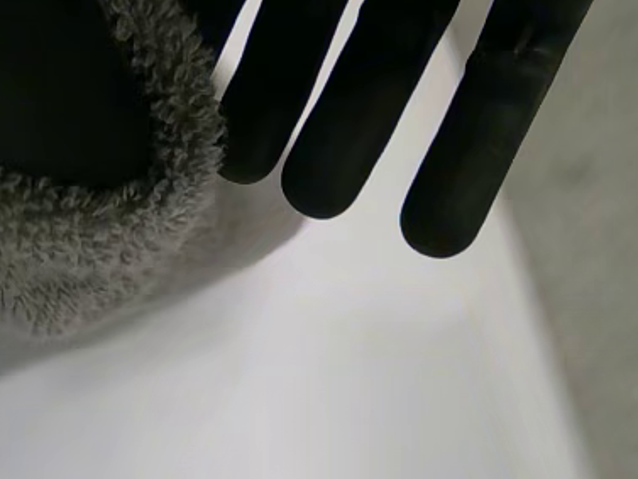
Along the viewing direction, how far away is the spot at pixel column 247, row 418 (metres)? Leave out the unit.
0.246
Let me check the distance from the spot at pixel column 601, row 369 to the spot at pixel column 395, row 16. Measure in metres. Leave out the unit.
0.605
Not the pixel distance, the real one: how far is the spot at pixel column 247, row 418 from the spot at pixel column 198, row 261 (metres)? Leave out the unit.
0.061
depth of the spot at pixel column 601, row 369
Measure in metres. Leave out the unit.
0.662
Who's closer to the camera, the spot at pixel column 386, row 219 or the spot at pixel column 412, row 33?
spot at pixel column 412, row 33
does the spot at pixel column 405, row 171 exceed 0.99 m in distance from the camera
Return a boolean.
false
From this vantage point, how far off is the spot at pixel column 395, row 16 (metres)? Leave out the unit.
0.136
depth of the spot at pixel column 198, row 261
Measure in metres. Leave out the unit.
0.247
